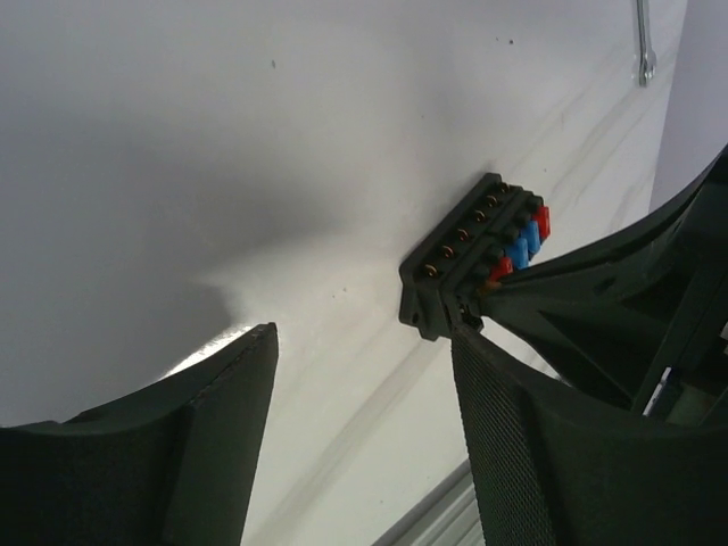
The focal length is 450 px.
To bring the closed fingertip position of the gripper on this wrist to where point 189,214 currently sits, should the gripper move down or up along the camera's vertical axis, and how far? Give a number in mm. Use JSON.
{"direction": "up", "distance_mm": 37}

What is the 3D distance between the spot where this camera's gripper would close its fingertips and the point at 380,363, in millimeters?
83

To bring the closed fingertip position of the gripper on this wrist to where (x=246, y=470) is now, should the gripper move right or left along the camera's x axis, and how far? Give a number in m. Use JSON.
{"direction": "left", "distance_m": 0.025}

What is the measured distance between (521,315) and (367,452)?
0.11 m

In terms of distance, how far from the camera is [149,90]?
12.2 cm

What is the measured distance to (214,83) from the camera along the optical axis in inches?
5.30

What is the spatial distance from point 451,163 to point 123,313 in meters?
0.17

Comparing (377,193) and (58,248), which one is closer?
(58,248)

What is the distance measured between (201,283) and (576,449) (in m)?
0.12

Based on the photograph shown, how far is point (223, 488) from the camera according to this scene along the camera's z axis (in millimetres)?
100

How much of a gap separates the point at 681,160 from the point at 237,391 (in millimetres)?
683

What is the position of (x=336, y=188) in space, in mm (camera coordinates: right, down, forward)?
(-11, -35, 179)

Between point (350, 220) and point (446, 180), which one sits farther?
point (446, 180)

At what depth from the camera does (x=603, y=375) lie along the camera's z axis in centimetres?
17.9

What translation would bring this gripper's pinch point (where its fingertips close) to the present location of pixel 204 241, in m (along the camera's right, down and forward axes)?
(-0.045, -0.029, -0.007)

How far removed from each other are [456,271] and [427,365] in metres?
0.07

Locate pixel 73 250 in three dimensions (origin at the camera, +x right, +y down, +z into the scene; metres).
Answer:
(-0.077, -0.006, 0.117)

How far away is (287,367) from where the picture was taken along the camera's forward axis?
0.18 metres

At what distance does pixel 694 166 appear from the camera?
1.901 feet

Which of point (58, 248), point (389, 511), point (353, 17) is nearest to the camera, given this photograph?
point (58, 248)

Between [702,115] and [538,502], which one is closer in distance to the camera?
[538,502]

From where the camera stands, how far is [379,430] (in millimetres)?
239

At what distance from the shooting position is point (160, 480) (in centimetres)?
7.0

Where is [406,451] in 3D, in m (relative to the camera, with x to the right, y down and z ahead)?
(0.025, 0.105, 0.265)

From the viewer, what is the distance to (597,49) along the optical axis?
353 millimetres

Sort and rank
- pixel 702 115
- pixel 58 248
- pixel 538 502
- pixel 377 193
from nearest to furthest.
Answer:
pixel 538 502 < pixel 58 248 < pixel 377 193 < pixel 702 115

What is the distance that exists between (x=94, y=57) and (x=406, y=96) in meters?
0.13
